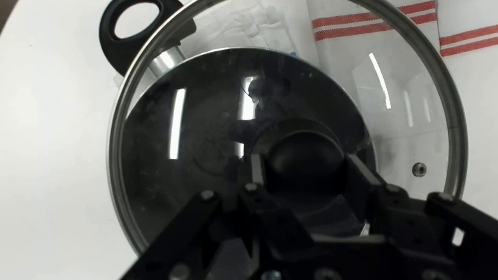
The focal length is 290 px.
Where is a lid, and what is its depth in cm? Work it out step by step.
Pixel: (246, 91)
Edges: (109, 137), (450, 76)
Span in the image = √((450 - 109)² + (137 - 76)²) = 346 px
Actual span ≈ 24.8 cm
Distance = focal length · actual span / span in the image = 290 · 24.8 / 346 = 20.8 cm
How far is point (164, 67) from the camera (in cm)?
20.5
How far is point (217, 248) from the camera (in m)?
0.116
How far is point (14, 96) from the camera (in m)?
0.363
